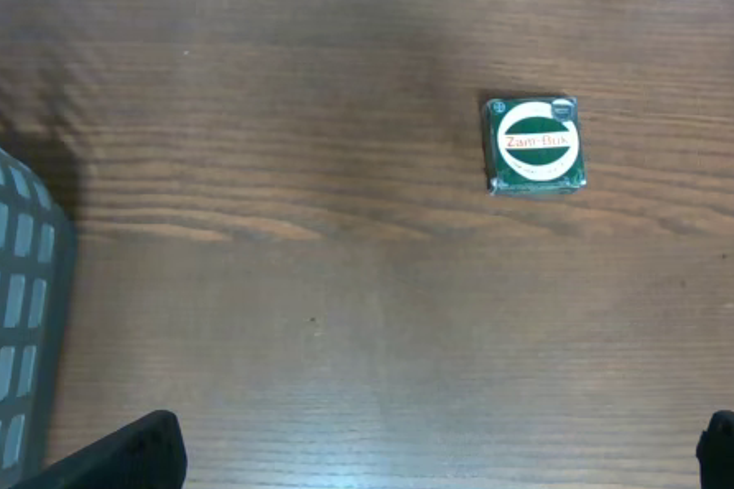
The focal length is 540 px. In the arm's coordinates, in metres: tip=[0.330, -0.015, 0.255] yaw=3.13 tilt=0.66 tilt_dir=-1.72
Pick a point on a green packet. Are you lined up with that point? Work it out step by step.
Green packet: at (534, 145)
Spot straight below the gripper: (390, 382)
Gap right in the picture ≈ 0.090 m
Gap up in the picture ≈ 0.158 m
Picture right, in the arm's axes = (cos(yaw), sin(yaw)) = (cos(3.13), sin(3.13)) = (-1.000, 0.012)
Picture up, in the arm's axes = (-sin(yaw), cos(yaw)) = (-0.012, -1.000)
Move = gap right × picture right + gap up × picture up = 0.090 × (-1.000, 0.012) + 0.158 × (-0.012, -1.000) = (-0.092, -0.157) m
Goal = tip + move = (0.330, -0.015) + (-0.092, -0.157) = (0.238, -0.172) m
Distance to move = √((-0.092)² + (-0.157)²) = 0.182 m
Lined up (within 0.02 m)? 0.182 ≥ 0.02, so no
